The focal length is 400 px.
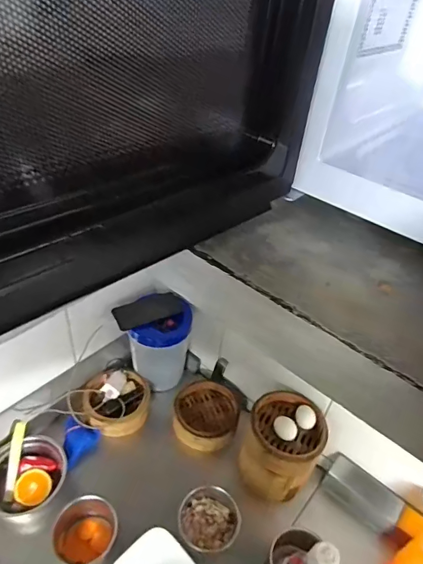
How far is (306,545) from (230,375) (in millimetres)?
441

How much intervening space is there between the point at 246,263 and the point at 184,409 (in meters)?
0.835

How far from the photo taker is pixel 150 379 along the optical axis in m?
1.109

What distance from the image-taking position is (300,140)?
0.323 m

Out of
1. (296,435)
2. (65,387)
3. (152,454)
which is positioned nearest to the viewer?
(296,435)

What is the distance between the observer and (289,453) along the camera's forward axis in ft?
2.766

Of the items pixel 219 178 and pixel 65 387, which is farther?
pixel 65 387

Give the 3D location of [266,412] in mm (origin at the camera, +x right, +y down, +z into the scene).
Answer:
(124, 293, 903)

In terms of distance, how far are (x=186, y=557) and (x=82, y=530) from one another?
223mm

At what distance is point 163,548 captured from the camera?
2.595 feet

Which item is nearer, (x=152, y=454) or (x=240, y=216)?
(x=240, y=216)

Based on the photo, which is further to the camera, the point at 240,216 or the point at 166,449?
the point at 166,449

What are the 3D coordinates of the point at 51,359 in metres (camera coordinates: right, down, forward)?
(-0.436, 0.212, 1.091)

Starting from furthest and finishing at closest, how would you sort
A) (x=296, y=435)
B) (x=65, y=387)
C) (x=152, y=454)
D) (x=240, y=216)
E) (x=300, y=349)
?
(x=152, y=454) → (x=65, y=387) → (x=296, y=435) → (x=240, y=216) → (x=300, y=349)

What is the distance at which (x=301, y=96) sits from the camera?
294mm

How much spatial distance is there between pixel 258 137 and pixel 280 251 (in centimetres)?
8.8

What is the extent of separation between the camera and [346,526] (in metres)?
1.010

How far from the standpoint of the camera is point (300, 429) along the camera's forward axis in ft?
2.876

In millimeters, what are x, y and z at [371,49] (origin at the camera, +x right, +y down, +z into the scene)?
(155, -225, 388)

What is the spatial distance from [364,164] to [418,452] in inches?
9.55

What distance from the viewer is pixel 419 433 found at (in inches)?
9.12

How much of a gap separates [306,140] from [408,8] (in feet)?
0.678

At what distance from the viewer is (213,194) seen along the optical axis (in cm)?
27.8
